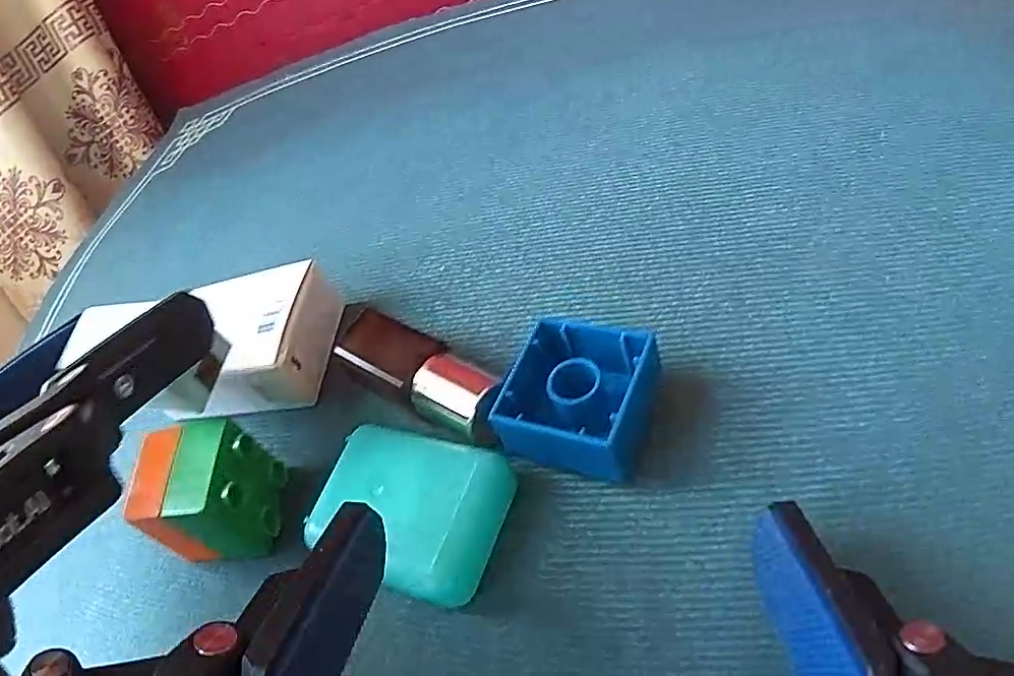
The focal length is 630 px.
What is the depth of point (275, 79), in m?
0.454
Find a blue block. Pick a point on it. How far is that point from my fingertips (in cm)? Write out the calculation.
Where the fingertips would meet: at (571, 521), depth ≈ 12.9 cm
Blue block: at (576, 398), depth ≈ 15.1 cm
Forward = object depth − fingertip depth = 15.1 − 12.9 = 2.2 cm
Right of the fingertips ≈ 0.1 cm
Down from the fingertips ≈ -2.4 cm
Distance = √(forward² + right² + down²) = √(2.2² + 0.1² + (-2.4)²) = 3.3 cm
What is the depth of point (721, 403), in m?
0.156
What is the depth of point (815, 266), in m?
0.174
